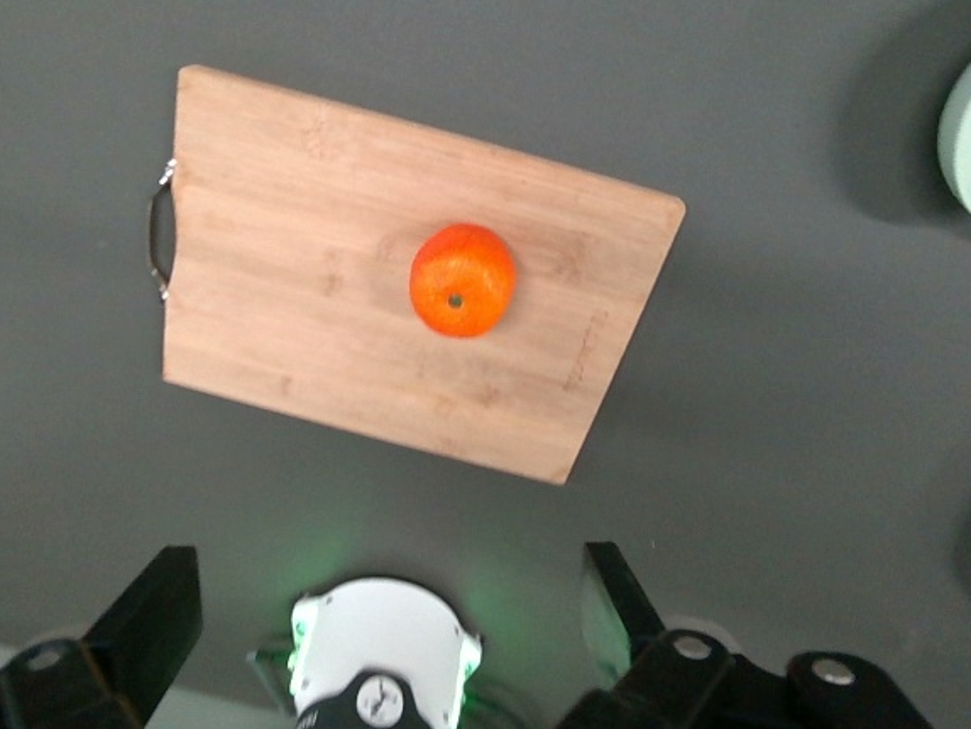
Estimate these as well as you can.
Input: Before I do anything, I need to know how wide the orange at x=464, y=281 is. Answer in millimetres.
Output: 66
